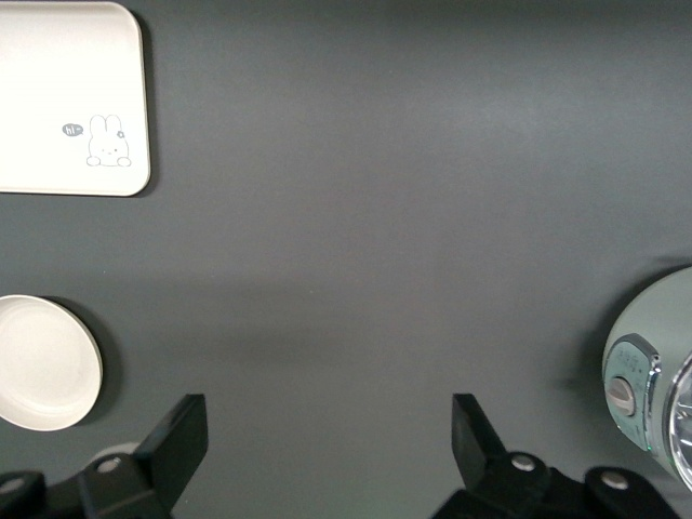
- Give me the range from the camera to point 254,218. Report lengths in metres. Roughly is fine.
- Roughly 0.53 m from the viewpoint.
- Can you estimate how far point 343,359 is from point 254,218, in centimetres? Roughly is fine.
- roughly 22 cm
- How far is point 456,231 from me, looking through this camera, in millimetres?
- About 510 mm from the camera.
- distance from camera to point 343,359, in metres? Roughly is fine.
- 0.56 m.
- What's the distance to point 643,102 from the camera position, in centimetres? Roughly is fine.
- 46 cm.
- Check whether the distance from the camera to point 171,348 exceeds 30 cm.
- yes
